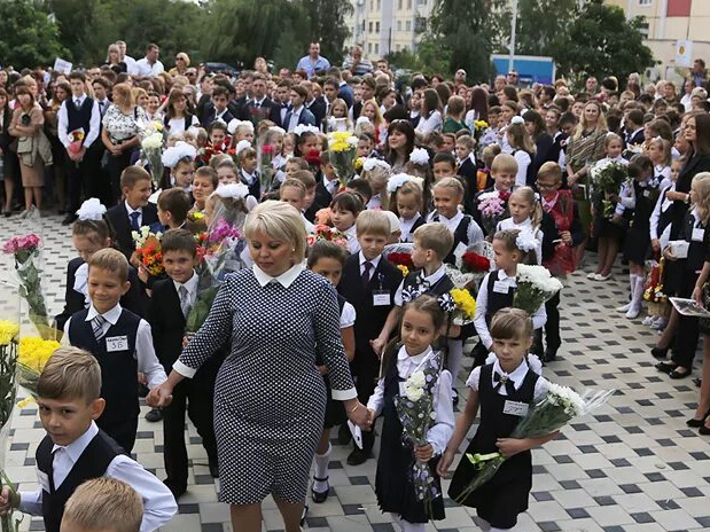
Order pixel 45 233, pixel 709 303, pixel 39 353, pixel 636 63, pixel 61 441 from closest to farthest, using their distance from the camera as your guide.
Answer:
pixel 61 441 < pixel 39 353 < pixel 709 303 < pixel 45 233 < pixel 636 63

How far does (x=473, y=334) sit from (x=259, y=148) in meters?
3.43

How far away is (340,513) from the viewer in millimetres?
5182

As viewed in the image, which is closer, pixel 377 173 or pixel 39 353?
pixel 39 353

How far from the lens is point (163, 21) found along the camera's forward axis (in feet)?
159

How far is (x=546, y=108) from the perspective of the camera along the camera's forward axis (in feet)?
40.8

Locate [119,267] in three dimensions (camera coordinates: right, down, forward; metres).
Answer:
(-1.17, 0.01, 4.35)

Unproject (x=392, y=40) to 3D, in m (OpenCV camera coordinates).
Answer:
(2.94, -17.66, 69.67)

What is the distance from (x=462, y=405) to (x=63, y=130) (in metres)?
7.41

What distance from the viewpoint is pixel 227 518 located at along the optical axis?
5.06 meters

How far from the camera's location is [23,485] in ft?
17.4

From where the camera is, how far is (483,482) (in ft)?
13.6

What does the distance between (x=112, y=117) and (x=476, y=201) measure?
5.24 metres

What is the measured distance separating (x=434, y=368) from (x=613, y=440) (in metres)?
2.77

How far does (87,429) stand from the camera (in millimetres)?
3166

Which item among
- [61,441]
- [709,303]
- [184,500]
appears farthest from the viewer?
[709,303]

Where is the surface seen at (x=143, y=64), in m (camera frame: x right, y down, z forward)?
(-3.72, -3.54, 15.48)

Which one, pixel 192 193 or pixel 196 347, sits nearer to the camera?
pixel 196 347

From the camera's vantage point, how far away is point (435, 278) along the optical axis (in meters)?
5.40

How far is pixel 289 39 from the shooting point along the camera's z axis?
4136 cm

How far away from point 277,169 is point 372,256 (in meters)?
3.48

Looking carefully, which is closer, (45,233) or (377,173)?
(377,173)

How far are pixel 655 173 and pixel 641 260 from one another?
917 millimetres
